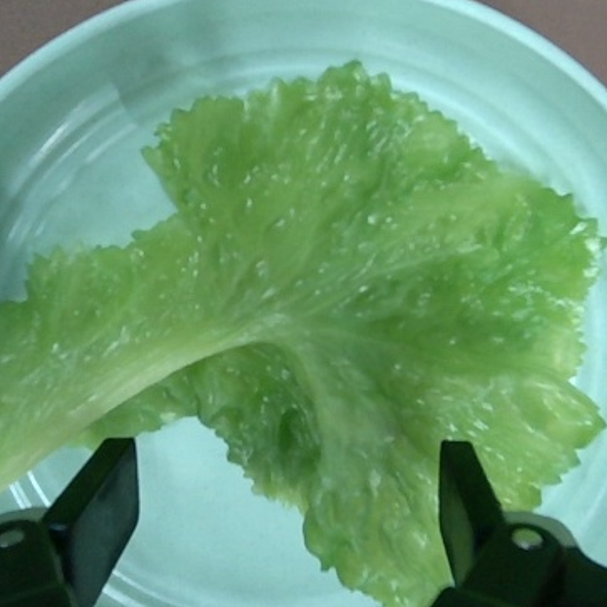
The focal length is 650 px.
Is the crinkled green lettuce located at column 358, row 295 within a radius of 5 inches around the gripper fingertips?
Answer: Yes.
